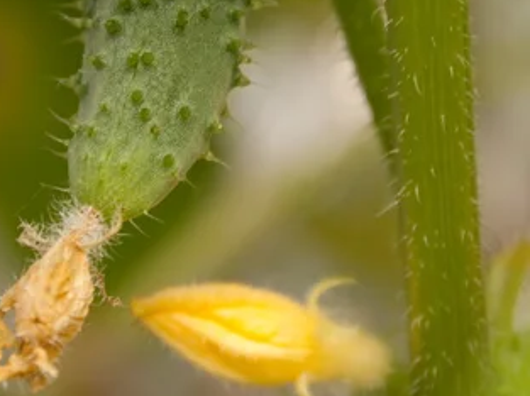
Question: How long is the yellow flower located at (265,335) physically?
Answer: 1.4 inches

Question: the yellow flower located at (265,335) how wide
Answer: 0.5 inches

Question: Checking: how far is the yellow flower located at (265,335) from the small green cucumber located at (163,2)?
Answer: 2.2 inches

